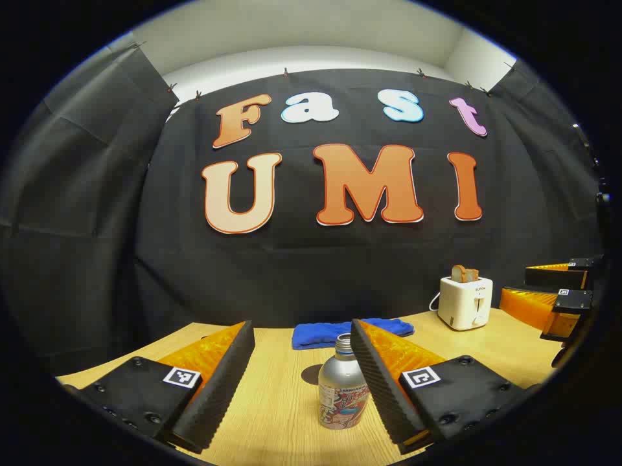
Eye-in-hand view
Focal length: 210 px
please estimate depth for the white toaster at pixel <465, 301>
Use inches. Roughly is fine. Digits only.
18
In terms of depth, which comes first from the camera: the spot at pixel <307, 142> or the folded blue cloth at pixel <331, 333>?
folded blue cloth at pixel <331, 333>
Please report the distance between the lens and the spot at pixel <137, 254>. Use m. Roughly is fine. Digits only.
0.63
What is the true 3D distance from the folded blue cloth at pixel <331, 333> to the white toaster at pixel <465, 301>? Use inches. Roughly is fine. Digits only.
16
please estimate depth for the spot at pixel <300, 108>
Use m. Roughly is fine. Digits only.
0.69
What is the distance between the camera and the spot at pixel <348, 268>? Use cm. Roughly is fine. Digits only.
64
